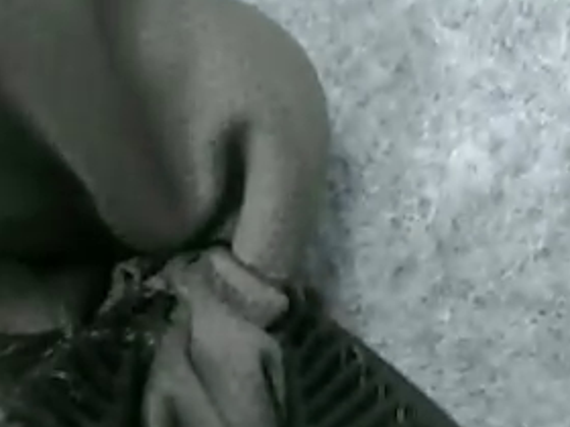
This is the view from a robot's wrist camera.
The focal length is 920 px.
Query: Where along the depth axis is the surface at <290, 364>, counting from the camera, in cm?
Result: 11.9cm or so.
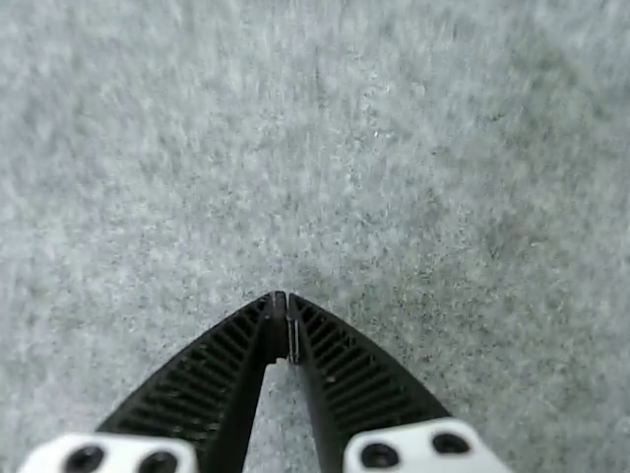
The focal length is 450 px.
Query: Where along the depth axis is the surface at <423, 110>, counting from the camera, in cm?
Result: 16.6cm or so.
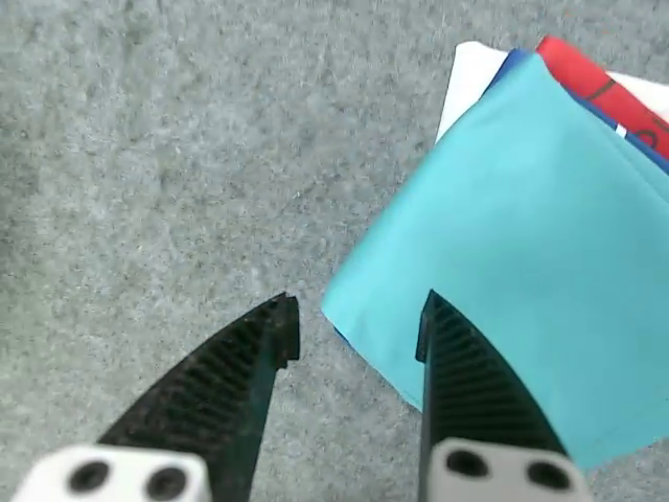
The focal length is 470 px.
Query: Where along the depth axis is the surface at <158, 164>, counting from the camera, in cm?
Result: 25.3cm or so.
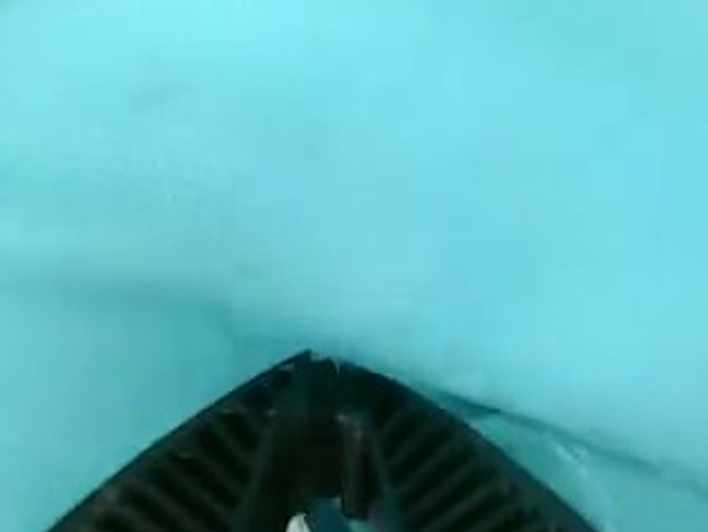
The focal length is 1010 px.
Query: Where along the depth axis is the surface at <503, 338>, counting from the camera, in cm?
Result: 13.5cm or so.
